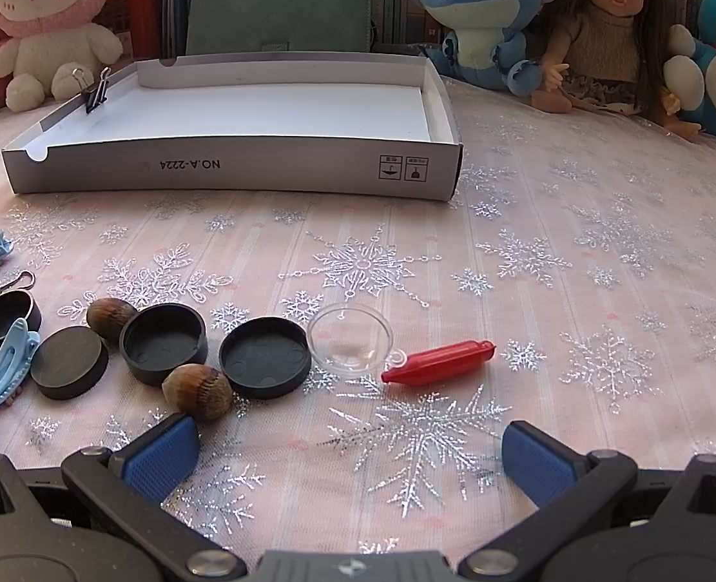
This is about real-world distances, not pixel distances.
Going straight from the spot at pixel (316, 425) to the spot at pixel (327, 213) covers 13.3 cm.
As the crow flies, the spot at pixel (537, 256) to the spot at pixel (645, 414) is 10.4 cm.
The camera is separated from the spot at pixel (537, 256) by 23.9 cm.
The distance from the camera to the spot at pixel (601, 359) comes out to 18.5 cm.
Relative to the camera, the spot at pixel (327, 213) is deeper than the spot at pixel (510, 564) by 20.2 cm.
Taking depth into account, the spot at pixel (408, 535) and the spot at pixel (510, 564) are 8.1 cm apart.
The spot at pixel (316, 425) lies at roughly 15.7 cm from the camera.
